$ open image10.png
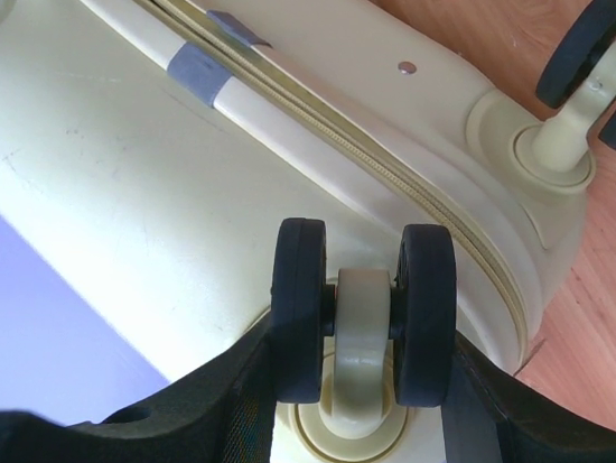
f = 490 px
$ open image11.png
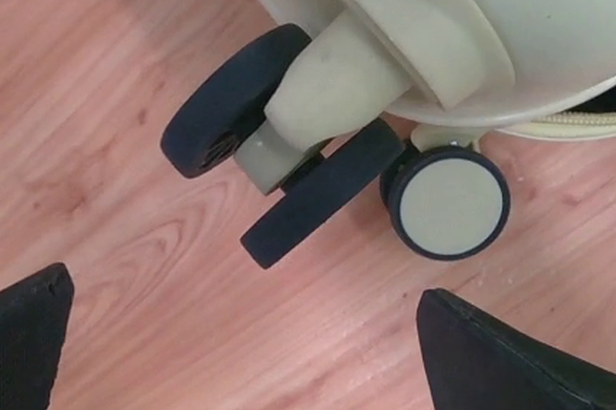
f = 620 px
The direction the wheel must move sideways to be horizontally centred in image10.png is left.
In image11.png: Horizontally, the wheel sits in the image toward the left.
